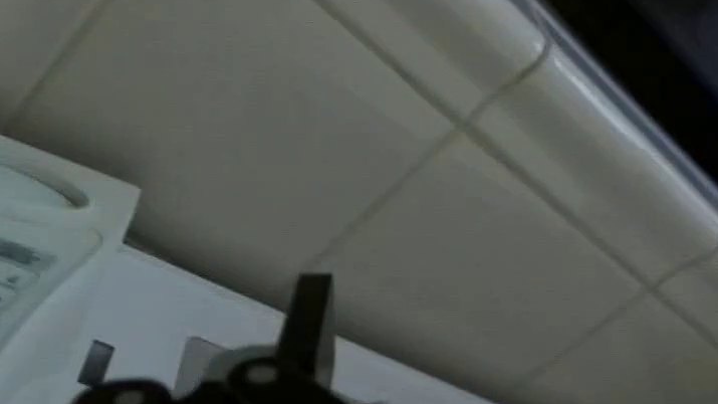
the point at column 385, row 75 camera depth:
32.6 centimetres.
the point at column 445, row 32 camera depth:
31.4 centimetres.
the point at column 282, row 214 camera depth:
36.6 centimetres.
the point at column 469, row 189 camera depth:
35.8 centimetres.
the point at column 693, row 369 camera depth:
42.7 centimetres.
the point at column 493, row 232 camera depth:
37.2 centimetres.
